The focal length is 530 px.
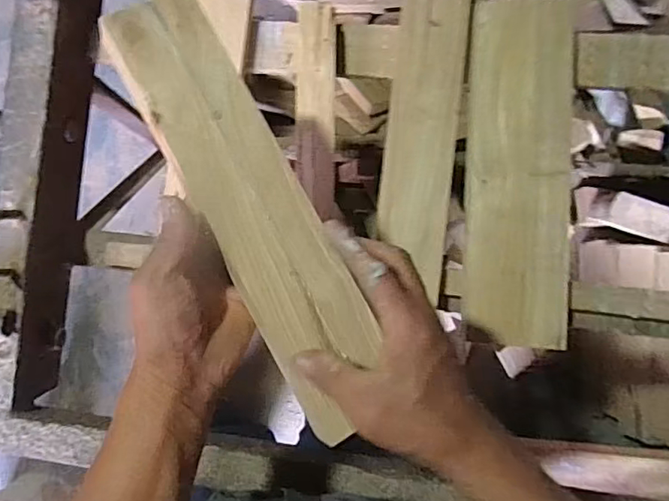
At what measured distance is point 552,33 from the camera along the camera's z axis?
62.3 cm

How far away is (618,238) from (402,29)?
783mm

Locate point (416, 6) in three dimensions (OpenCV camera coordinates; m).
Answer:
(0.093, -0.288, 0.636)

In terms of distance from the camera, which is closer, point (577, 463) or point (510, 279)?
point (510, 279)

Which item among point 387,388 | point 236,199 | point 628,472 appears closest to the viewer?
point 387,388

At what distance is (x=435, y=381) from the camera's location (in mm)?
326

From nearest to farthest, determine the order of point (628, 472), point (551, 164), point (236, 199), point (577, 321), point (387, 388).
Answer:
point (387, 388) → point (236, 199) → point (551, 164) → point (628, 472) → point (577, 321)

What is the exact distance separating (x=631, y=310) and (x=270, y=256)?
1.494ft

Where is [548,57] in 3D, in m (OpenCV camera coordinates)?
(0.232, -0.216, 0.623)

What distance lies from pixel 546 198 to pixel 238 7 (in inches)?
16.40

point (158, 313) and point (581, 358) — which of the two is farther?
point (581, 358)

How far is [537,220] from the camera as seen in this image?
624mm

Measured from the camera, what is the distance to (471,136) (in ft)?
2.064

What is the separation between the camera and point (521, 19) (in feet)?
2.041

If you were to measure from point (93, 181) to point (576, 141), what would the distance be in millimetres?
1152

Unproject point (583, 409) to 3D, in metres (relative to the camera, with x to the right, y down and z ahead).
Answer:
(0.526, 0.341, 1.267)

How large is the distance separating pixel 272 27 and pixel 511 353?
2.931 ft

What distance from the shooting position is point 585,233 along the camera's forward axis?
1.289 meters

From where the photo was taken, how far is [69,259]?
26.40 inches

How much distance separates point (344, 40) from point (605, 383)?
0.943m

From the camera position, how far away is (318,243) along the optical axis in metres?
0.393

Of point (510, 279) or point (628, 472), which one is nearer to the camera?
point (510, 279)

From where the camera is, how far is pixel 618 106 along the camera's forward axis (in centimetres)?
116.7
